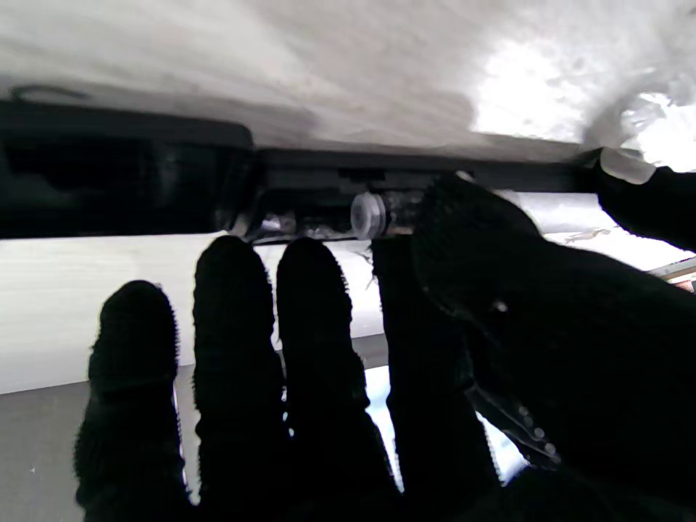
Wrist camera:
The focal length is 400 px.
| camera range to pixel (x=96, y=270) | 12.6 cm |
| which nearer pixel (x=168, y=123) vs pixel (x=444, y=123) | Pixel (x=168, y=123) |
| pixel (x=288, y=148) camera range | 8.4 cm |
| distance from camera to pixel (x=317, y=127) | 7.9 cm |
